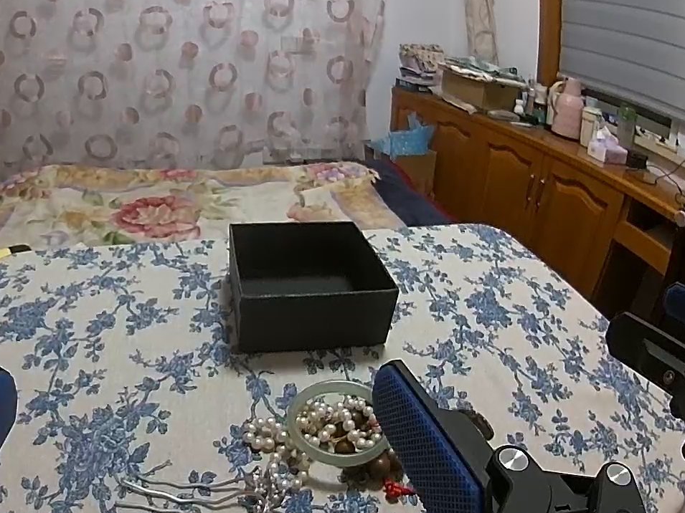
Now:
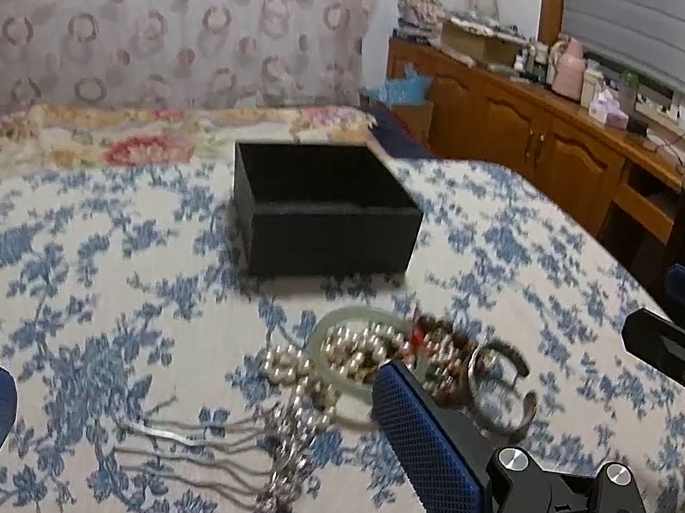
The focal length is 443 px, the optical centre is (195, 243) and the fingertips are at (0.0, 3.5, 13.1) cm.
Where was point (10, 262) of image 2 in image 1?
[25, 336]
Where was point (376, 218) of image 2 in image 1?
[354, 297]
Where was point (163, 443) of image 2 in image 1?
[157, 499]
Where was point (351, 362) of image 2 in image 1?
[323, 432]
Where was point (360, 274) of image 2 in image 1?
[341, 348]
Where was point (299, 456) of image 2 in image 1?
out of view
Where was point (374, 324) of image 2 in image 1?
[348, 396]
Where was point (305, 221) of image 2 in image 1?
[288, 302]
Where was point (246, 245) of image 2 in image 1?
[236, 324]
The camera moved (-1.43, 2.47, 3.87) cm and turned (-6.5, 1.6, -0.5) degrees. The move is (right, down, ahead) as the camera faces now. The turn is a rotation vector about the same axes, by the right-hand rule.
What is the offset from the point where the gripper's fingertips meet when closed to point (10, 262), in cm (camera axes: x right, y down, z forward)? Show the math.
In image 1: (25, 336)
Lens distortion: too large to triangulate
Depth ≈ 34.0 cm
Right of the camera ≈ -15.1 cm
Down from the camera ≈ 1.6 cm
From the fingertips = (right, down, depth) - fingertips = (-15.1, 1.6, 34.0) - (0.0, 3.5, 13.1) = (-15.1, -1.9, 20.9) cm
Would closing now pinch that exact spot? no
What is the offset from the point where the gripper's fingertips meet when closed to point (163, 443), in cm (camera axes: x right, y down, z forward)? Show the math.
In image 1: (157, 499)
Lens distortion: too large to triangulate
Depth ≈ 21.1 cm
Right of the camera ≈ -1.7 cm
Down from the camera ≈ 10.3 cm
From the fingertips = (right, down, depth) - fingertips = (-1.7, 10.3, 21.1) - (0.0, 3.5, 13.1) = (-1.7, 6.8, 8.0) cm
Would closing now pinch that exact spot? no
